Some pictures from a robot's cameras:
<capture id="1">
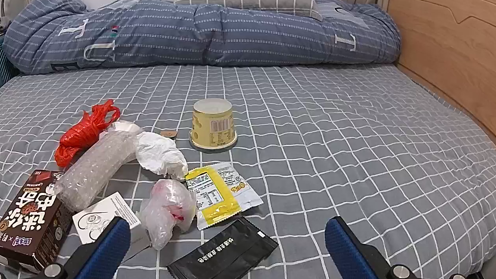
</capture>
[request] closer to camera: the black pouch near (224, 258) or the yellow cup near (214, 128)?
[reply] black pouch
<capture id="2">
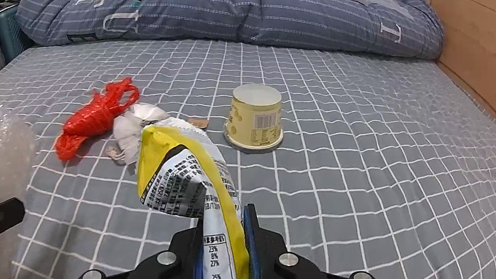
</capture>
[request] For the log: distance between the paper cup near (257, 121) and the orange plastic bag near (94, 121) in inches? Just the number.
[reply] 9.2
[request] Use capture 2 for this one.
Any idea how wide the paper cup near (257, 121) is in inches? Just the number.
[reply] 2.8
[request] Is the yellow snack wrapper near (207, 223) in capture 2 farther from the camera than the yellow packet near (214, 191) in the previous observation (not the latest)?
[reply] no
